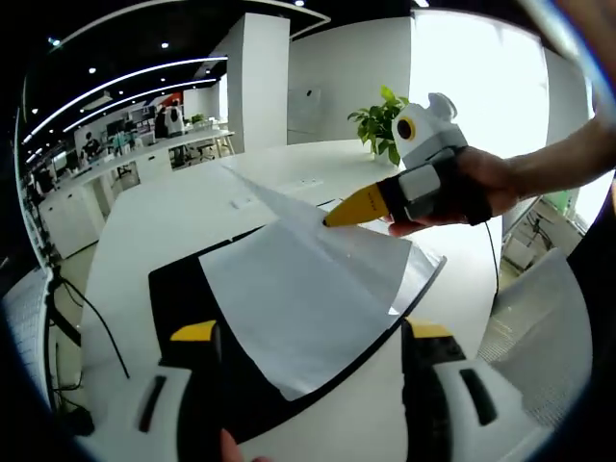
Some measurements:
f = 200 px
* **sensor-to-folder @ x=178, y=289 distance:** 268 mm
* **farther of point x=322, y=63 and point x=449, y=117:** Point x=322, y=63
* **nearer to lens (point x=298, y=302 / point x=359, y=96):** Point x=298, y=302
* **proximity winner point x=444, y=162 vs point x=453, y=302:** Point x=444, y=162
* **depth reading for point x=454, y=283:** 289 mm
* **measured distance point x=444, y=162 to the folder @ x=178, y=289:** 385 mm
